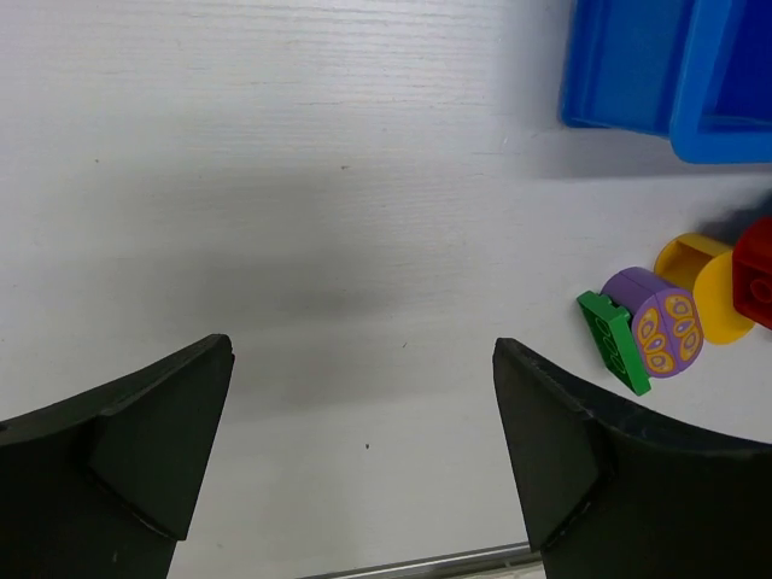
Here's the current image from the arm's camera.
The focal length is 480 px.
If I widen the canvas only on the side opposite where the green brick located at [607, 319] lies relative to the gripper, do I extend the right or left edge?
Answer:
left
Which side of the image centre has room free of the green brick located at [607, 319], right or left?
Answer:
left
